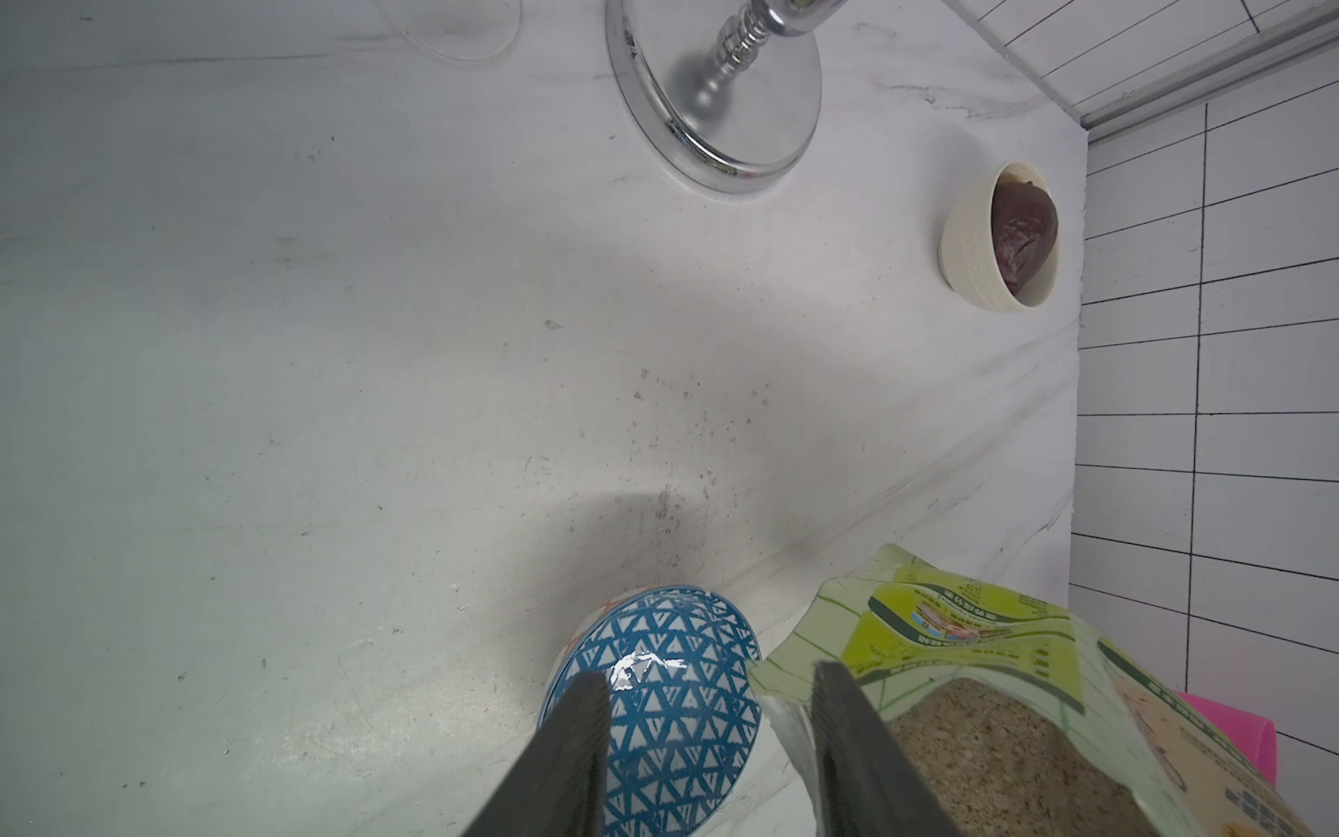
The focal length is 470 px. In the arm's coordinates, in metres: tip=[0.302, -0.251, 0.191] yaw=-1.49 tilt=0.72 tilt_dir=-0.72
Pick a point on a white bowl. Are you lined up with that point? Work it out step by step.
White bowl: pixel (969, 266)
Going straight down, the gripper lands at: (514, 528)
Gap right in the image ≈ 0.329 m
Gap up in the image ≈ 0.166 m
Image right, in the arm's axes = (cos(yaw), sin(yaw)) = (cos(-1.49), sin(-1.49)) = (0.081, -0.997)
Image up, in the arm's axes = (-sin(yaw), cos(yaw)) = (0.997, 0.081)
Move = gap right × image right + gap up × image up = 0.329 × (0.081, -0.997) + 0.166 × (0.997, 0.081) = (0.192, -0.315) m
Target = tip + move = (0.302, -0.251) + (0.192, -0.315) = (0.494, -0.566) m
Distance to move = √(0.192² + (-0.315)²) = 0.369 m
Lined up (within 0.02 m)? 0.369 ≥ 0.02, so no
